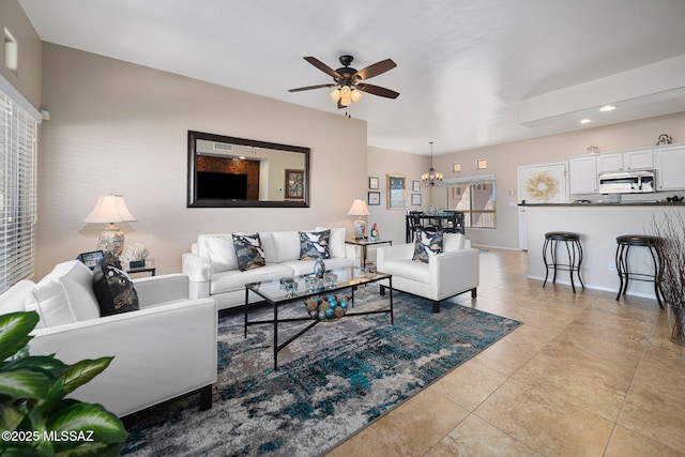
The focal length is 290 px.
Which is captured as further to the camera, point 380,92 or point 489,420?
point 380,92

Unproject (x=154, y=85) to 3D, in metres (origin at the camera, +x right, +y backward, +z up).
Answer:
(-2.19, -3.43, 1.67)

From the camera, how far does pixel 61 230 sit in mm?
2967

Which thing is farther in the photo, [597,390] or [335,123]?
[335,123]

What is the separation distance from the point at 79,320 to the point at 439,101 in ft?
15.7

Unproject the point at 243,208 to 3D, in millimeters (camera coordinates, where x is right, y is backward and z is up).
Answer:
(-1382, -4105, 284)

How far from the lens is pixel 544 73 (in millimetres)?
3604

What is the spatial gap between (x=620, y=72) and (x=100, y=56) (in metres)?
6.00

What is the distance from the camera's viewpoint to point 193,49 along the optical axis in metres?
3.04

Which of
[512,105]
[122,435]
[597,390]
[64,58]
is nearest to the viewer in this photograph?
[122,435]

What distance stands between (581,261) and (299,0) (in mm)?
4816

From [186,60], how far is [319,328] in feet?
10.5

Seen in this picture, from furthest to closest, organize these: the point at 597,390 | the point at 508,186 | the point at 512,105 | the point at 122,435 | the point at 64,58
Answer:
1. the point at 508,186
2. the point at 512,105
3. the point at 64,58
4. the point at 597,390
5. the point at 122,435

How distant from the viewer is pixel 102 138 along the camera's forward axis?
10.3ft

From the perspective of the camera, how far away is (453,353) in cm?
228

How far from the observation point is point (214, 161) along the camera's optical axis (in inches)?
151

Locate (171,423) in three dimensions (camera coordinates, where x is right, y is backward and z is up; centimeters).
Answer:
(-89, -153, -101)

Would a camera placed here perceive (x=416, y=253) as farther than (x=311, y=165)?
No

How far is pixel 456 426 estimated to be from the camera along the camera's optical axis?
1528mm

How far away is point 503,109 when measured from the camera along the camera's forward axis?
492 cm

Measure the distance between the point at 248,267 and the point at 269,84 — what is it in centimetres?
237

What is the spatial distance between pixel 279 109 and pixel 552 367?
14.2 ft

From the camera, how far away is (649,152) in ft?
17.3
